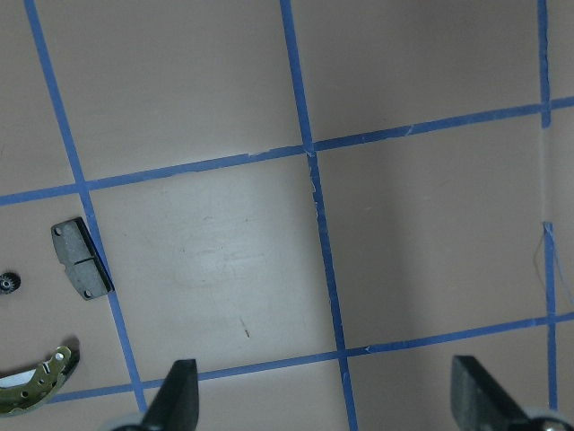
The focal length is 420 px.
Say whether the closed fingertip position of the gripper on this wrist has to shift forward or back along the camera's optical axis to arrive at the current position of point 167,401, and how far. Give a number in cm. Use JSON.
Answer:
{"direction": "back", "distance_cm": 4.4}

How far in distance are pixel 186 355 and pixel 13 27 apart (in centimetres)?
38.0

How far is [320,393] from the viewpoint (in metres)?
0.491

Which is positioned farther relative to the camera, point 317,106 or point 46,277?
point 46,277

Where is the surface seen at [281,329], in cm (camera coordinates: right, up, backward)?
(-0.9, -12.8, -47.3)

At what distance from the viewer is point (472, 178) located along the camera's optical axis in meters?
0.436

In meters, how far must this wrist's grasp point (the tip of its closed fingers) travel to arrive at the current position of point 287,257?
0.294

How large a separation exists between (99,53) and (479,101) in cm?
38.0

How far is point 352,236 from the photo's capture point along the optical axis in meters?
0.449

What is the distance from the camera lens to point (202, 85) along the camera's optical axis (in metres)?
0.413

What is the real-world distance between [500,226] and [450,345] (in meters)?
0.147

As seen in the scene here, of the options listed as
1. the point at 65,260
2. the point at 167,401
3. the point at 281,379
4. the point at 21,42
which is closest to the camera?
the point at 167,401

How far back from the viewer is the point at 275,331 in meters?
0.473

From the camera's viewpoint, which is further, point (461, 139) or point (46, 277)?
point (46, 277)

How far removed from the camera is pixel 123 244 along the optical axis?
44.8cm

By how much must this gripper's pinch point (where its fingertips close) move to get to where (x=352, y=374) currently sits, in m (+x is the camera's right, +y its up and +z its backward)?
(0.062, -0.127, -0.326)

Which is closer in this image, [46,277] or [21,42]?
[21,42]

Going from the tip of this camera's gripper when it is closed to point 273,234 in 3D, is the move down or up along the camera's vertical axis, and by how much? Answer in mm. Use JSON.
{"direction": "up", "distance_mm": 38}

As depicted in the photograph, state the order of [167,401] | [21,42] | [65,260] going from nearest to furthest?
[167,401], [21,42], [65,260]

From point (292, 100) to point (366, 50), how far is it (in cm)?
8.6

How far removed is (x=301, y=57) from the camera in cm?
40.8

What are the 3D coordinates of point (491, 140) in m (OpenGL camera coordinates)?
(0.207, 0.079, -0.427)

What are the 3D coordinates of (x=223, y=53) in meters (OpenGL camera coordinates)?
(-0.064, 0.160, -0.406)

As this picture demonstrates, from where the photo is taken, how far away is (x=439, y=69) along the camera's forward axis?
41.2 centimetres

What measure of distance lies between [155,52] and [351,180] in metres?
0.232

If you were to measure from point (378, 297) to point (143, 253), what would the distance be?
26.2cm

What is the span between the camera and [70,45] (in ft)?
1.322
